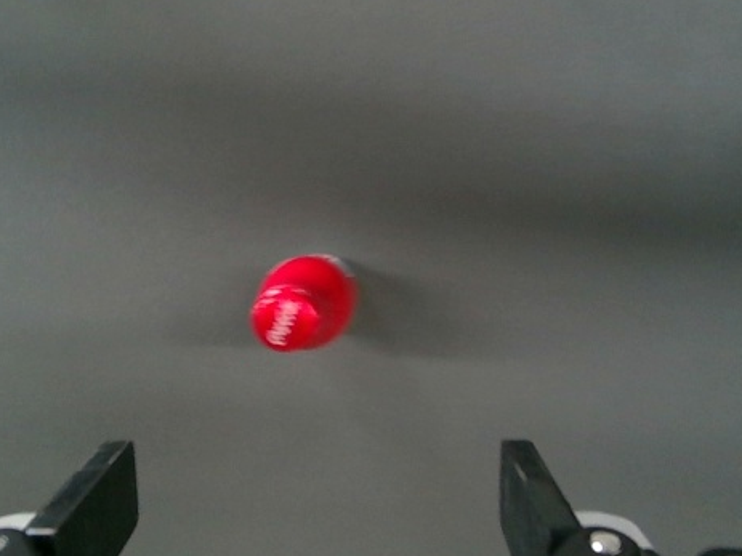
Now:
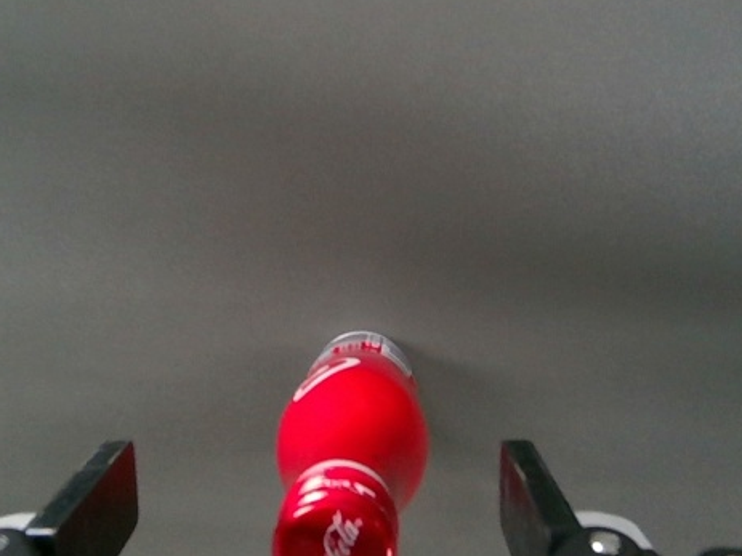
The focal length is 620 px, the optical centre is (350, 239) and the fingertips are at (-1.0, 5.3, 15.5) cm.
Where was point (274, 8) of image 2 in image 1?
[255, 25]
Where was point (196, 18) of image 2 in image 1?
[198, 33]
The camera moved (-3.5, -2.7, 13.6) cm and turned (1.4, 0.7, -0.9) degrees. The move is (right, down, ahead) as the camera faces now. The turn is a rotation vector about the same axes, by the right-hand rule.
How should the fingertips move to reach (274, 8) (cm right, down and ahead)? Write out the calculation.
Same point in image 1: (255, 25)
Lens distortion: small
Without the rotation = (255, 25) rotated by (-1.4, -0.7, 0.9) degrees = (251, 40)
Shift in y = 40 - 8 = 32 px
Pixels from centre = 40 - 239 = -199 px
Depth = (focal length * move down - pixels from centre * move ahead) / shift = (620 * (-2.7) - (-199) * 13.6) / 32 = (-1674 - (-2706.4)) / 32 = 1032.4 / 32 = 32.3 cm
Right of the camera = (x - centre x) * depth / focal length = (274 - 350) * 32.3 / 620 = -4.0 cm
Down from the camera = (y - centre y) * depth / focal length = (8 - 239) * 32.3 / 620 = -12.0 cm
Offset = (right, down, depth) - fingertips = (-4.0, -12.0, 32.3) - (-1.0, 5.3, 15.5) = (-3.0, -17.3, 16.8) cm
Between the fingers? no
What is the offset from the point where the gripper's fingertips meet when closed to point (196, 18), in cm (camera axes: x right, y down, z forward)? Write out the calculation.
Same point in image 1: (198, 33)
Lens distortion: small
Without the rotation = (198, 33) rotated by (-1.4, -0.7, 0.9) degrees = (194, 47)
Shift in y = 47 - 18 = 29 px
Pixels from centre = 47 - 239 = -192 px
Depth = (focal length * move down - pixels from centre * move ahead) / shift = (620 * (-2.7) - (-192) * 13.6) / 29 = (-1674 - (-2611.2)) / 29 = 937.2 / 29 = 32.3 cm
Right of the camera ≈ -8.1 cm
Down from the camera ≈ -11.7 cm
Offset = (right, down, depth) - fingertips = (-8.1, -11.7, 32.3) - (-1.0, 5.3, 15.5) = (-7.1, -17.0, 16.8) cm
Between the fingers? no
